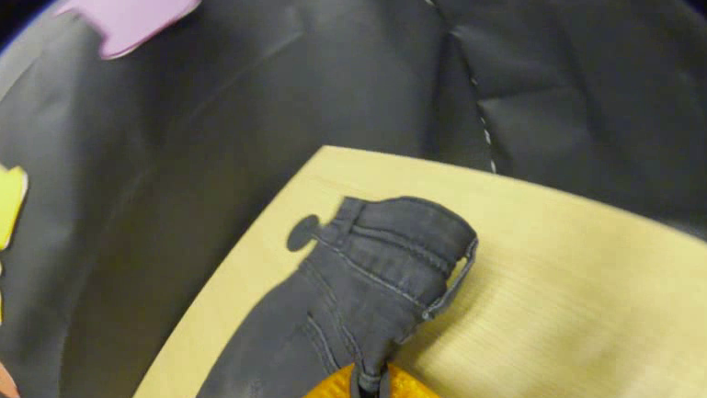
<question>Where along the depth axis is the surface at x=580, y=177, counting from the camera?</question>
<answer>581 mm from the camera.</answer>
<question>Which one is farther, camera-wise: the surface at x=557, y=261 or the surface at x=561, y=112?</question>
<answer>I'd go with the surface at x=561, y=112.</answer>
<question>How far do you reckon the surface at x=450, y=366 is from the surface at x=219, y=86?</question>
<answer>~495 mm</answer>
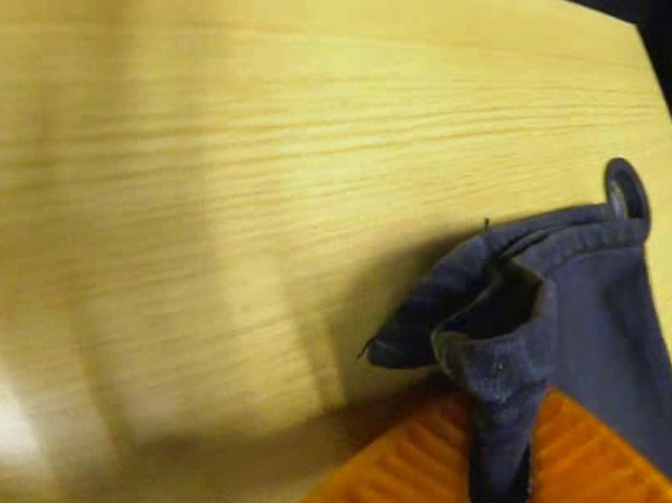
<question>Where along the depth axis is the surface at x=222, y=205, counting from the camera?</question>
<answer>138 mm from the camera.</answer>
<question>Which one is farther, camera-wise: the surface at x=151, y=497 or the surface at x=311, y=419?</question>
<answer>I'd go with the surface at x=311, y=419.</answer>
<question>How far do you reckon the surface at x=151, y=497 is from the surface at x=228, y=0?</question>
<answer>~155 mm</answer>
